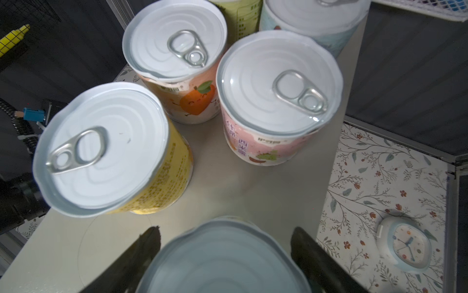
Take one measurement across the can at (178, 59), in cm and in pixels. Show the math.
Real span ≈ 6.6 cm
Edges: (124, 54), (218, 64)
Span in the image = √((218 − 124)² + (64 − 54)²) = 95 px
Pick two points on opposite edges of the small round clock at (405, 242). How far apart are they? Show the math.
Real span ≈ 10.5 cm
Edges: (391, 263), (416, 227)
Span in the image = √((416 − 391)² + (263 − 227)²) = 44 px
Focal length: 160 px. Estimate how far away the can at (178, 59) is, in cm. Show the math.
Depth = focal length × real span ÷ span in the image = 160 × 6.6 ÷ 95 = 11.1 cm
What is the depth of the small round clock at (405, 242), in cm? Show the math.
Depth = focal length × real span ÷ span in the image = 160 × 10.5 ÷ 44 = 38.2 cm
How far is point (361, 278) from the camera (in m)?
0.392
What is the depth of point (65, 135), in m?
0.098
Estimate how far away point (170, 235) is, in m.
0.130
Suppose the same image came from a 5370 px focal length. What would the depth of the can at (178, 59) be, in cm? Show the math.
Depth = focal length × real span ÷ span in the image = 5370 × 6.6 ÷ 95 = 373.1 cm
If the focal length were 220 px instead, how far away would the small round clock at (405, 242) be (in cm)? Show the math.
Depth = focal length × real span ÷ span in the image = 220 × 10.5 ÷ 44 = 52.5 cm
